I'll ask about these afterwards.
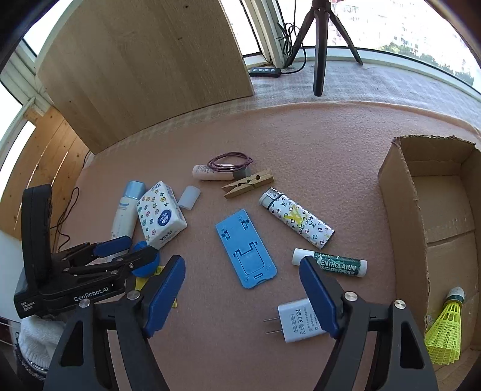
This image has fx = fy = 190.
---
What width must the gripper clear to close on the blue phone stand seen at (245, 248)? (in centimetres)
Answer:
about 3.8 centimetres
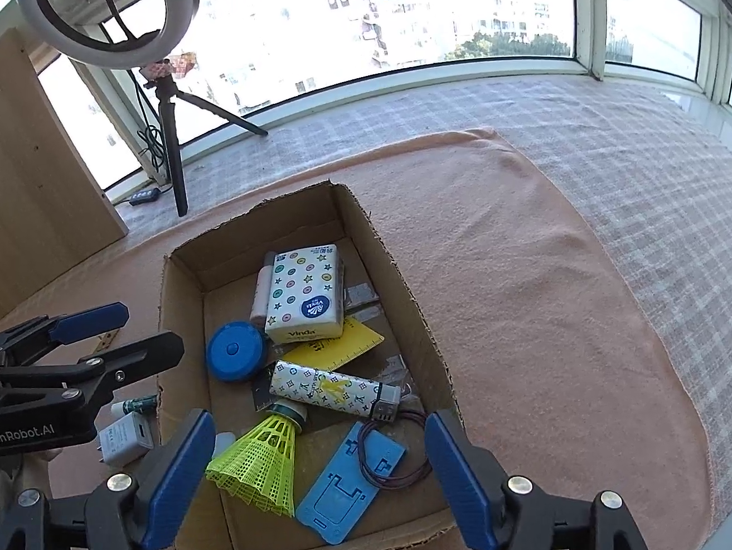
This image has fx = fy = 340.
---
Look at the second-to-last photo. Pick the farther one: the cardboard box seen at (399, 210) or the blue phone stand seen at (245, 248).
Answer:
the blue phone stand
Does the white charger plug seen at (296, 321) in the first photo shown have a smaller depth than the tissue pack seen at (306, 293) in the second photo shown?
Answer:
yep
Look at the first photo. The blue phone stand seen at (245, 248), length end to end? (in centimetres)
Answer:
about 7.7 centimetres
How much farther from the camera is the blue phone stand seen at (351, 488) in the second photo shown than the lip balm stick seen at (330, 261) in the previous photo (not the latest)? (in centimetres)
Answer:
5.2 centimetres
